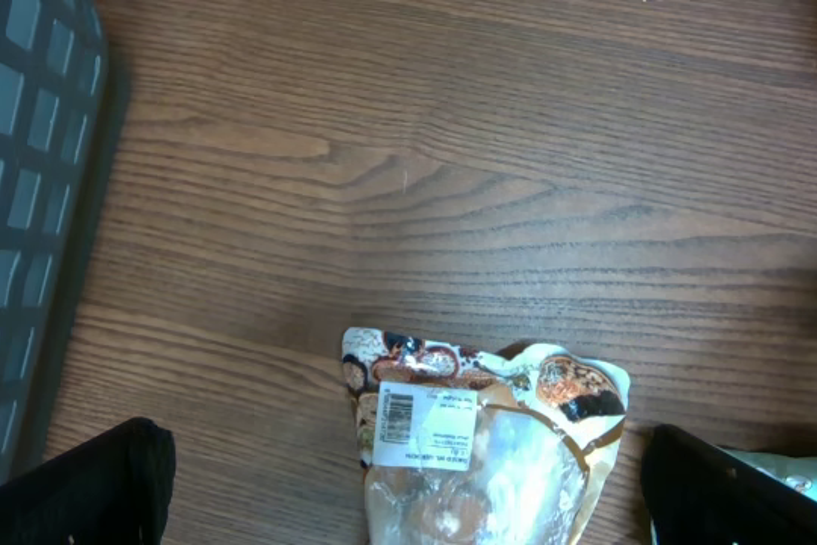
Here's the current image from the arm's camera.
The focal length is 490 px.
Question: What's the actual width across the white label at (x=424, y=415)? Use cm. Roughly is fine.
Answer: Something like 5 cm.

